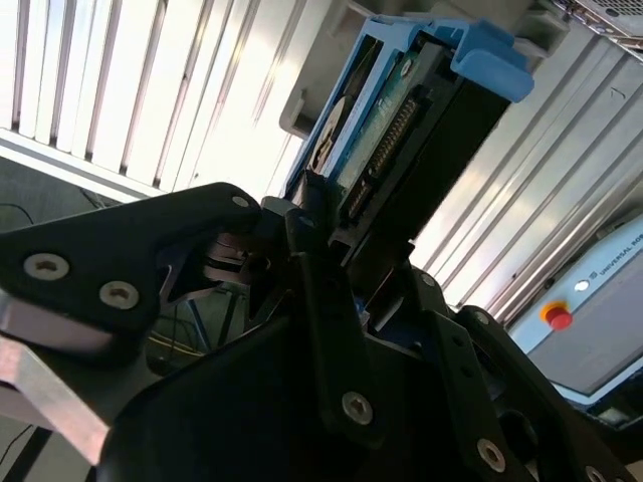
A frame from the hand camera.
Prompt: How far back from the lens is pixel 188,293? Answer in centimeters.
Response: 10.2 cm

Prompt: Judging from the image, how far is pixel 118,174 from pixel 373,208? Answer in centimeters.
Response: 44.3 cm

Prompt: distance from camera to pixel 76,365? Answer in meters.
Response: 0.064 m

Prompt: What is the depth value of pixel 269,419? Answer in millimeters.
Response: 64 mm

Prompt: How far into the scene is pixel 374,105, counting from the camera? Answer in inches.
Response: 5.6 in

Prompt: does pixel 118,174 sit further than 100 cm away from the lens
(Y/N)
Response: N

